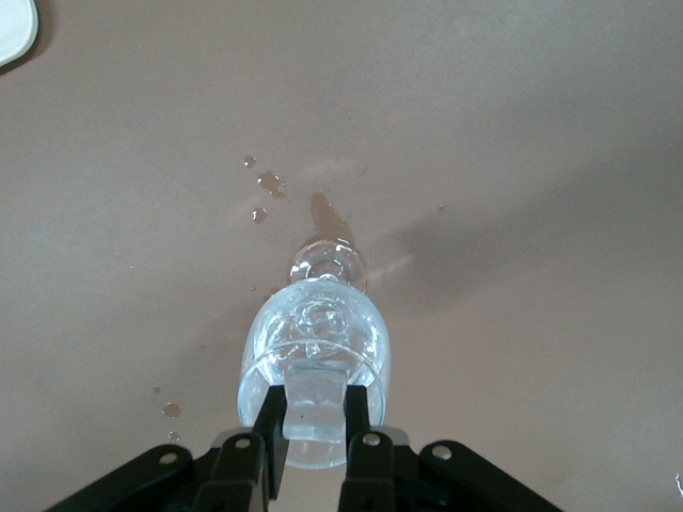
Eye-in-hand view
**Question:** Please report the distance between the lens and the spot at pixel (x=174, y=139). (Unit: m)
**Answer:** The spot at pixel (x=174, y=139) sits about 0.340 metres away.

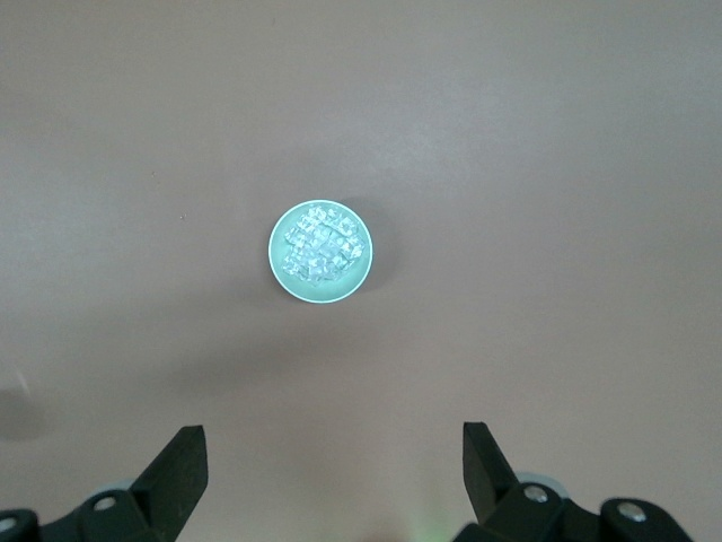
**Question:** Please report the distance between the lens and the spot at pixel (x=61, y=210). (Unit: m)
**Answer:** The spot at pixel (x=61, y=210) sits about 0.596 metres away.

